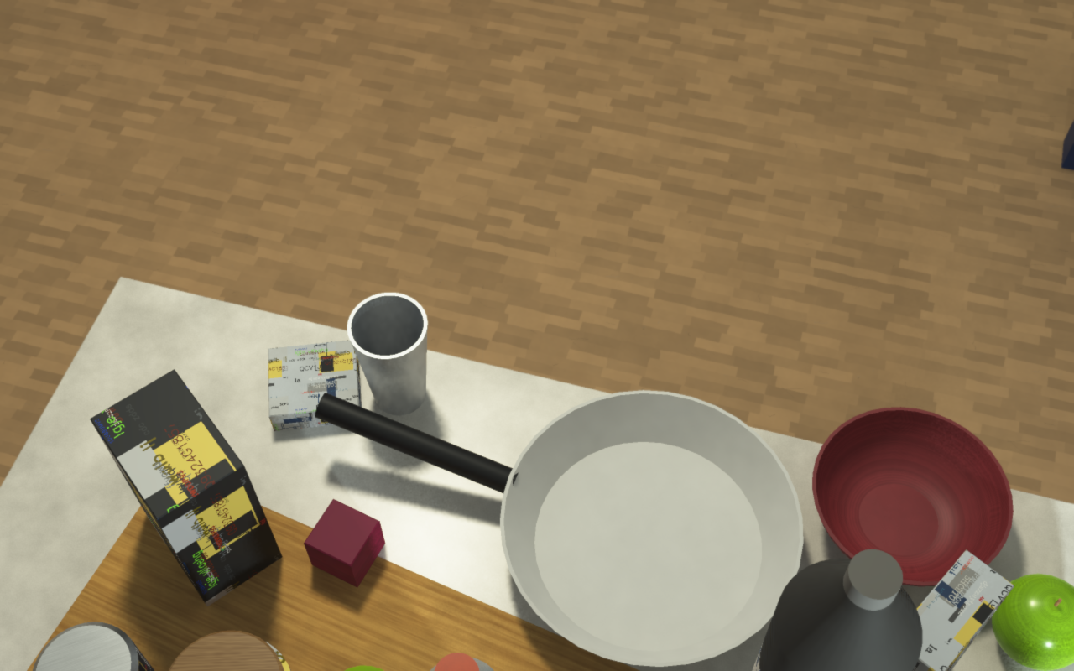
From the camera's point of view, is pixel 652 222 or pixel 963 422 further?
pixel 652 222

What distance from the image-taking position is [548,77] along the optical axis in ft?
8.399

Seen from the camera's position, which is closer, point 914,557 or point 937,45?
point 914,557

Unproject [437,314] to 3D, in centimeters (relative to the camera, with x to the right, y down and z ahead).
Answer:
(-17.1, -3.7, 225.2)

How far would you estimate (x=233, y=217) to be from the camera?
7.791ft

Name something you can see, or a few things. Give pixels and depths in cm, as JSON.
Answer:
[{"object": "block", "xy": [345, 543], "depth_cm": 103.0}, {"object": "pan", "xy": [633, 521], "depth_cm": 108.2}]

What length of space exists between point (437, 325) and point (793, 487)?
4.110ft

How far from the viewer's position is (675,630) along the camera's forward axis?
1.030 m

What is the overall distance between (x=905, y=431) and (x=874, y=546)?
101mm

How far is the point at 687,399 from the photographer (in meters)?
1.099

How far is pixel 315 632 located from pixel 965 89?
6.355 ft

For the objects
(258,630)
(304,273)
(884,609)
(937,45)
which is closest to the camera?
(884,609)

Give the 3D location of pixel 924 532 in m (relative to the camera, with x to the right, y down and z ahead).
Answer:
(0.318, 0.162, 1.074)

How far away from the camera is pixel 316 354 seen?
3.770ft

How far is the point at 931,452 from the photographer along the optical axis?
1.094m

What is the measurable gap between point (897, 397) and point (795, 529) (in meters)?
1.181

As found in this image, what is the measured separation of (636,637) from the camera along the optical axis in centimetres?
102.7

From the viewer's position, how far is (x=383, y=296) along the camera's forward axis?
108.5 centimetres
